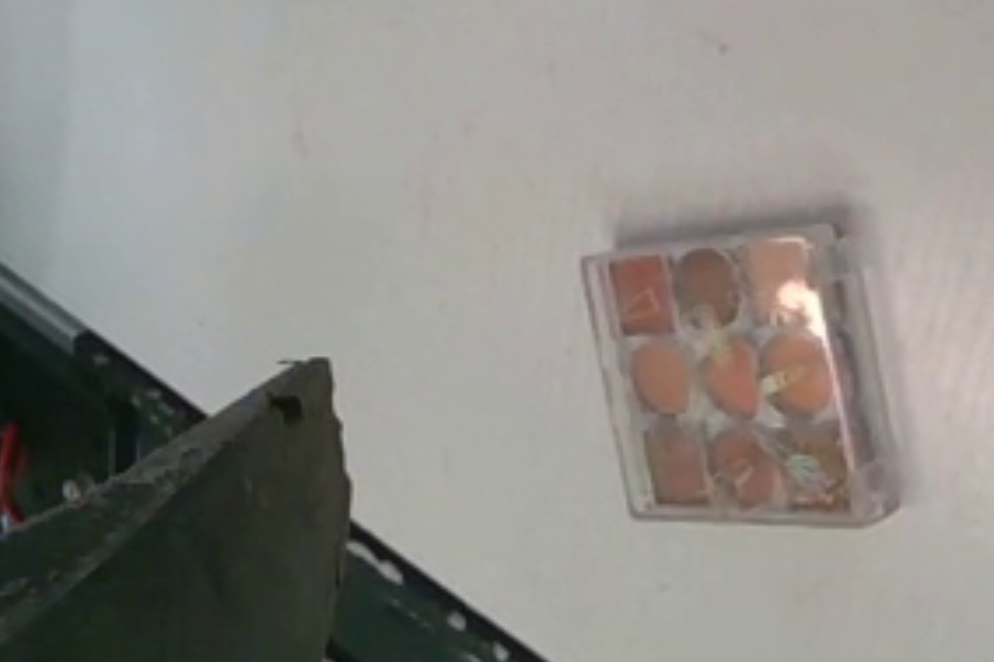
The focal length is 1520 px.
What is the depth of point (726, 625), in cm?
36.4
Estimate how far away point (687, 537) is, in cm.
36.7
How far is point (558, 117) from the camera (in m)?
0.370
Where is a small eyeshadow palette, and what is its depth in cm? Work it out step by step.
Position in the image: (747, 401)
Endpoints: (719, 240), (758, 518)
Span in the image = √((758 − 719)² + (518 − 240)²) = 281 px
True span ≈ 6.4 cm
Distance from the camera = focal length × true span ÷ span in the image = 1520 × 6.4 ÷ 281 = 34.6 cm
